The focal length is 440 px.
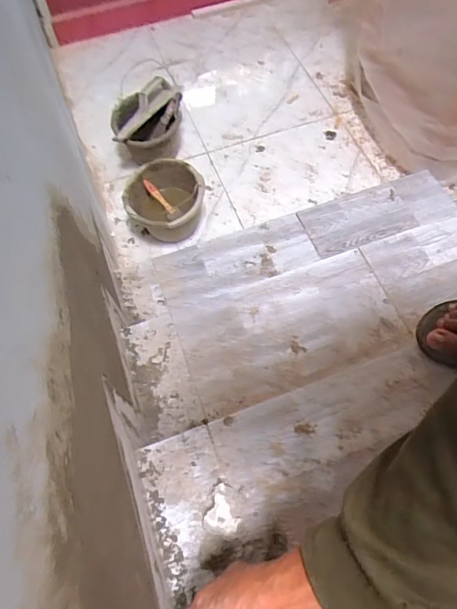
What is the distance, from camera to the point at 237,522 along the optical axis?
49.2 centimetres

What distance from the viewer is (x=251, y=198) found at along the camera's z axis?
4.620ft

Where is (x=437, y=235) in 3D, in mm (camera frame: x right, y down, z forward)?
(427, -142, 906)

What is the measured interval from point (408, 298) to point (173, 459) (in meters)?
0.546

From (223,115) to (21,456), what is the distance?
1.505 meters

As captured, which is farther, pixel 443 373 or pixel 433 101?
pixel 433 101

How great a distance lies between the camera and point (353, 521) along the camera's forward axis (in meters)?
0.306

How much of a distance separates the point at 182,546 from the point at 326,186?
120.7 cm

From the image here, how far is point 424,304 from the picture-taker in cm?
83.7

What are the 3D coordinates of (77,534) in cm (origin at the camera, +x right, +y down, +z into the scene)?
(-9.5, 14.5, 27.9)

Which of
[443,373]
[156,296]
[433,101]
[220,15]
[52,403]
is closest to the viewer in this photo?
[52,403]

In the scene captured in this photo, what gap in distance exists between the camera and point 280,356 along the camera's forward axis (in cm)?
80.0

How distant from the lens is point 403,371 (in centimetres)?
58.8

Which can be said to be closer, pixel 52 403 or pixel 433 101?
pixel 52 403

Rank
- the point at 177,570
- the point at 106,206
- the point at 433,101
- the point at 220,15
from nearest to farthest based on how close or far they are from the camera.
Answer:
the point at 177,570 → the point at 433,101 → the point at 106,206 → the point at 220,15

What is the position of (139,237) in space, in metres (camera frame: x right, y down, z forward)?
(-0.272, -0.204, 1.358)

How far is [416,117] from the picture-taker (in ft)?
4.036

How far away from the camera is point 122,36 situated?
1.733m

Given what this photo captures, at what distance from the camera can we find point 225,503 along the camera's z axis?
0.499m

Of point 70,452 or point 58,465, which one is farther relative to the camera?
point 70,452

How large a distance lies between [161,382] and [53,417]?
0.474m

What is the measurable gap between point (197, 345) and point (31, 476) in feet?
1.861

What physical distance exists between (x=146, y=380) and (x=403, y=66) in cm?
121.9
